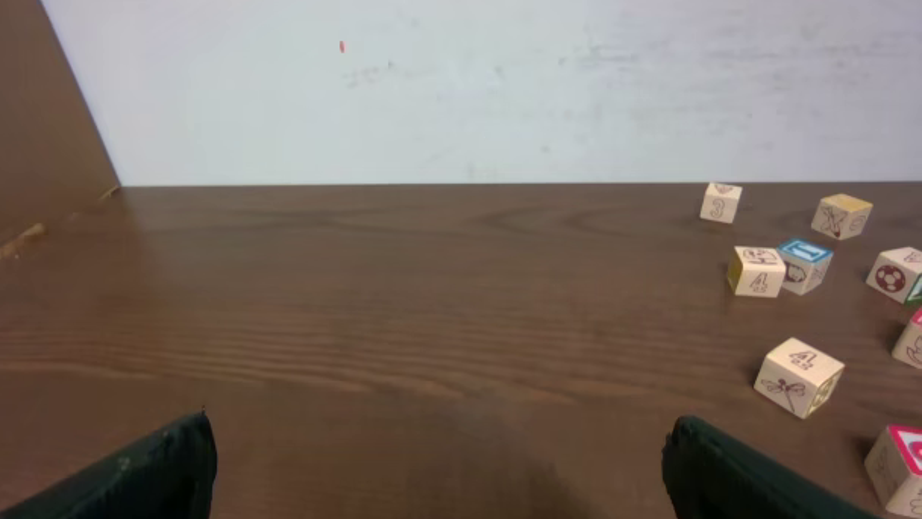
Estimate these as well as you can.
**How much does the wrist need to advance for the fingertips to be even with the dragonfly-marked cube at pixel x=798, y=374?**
Around 154 millimetres.

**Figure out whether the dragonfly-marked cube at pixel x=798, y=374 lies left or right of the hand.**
Right.

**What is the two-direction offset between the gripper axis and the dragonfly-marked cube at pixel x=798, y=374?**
Right 206 millimetres, down 107 millimetres.

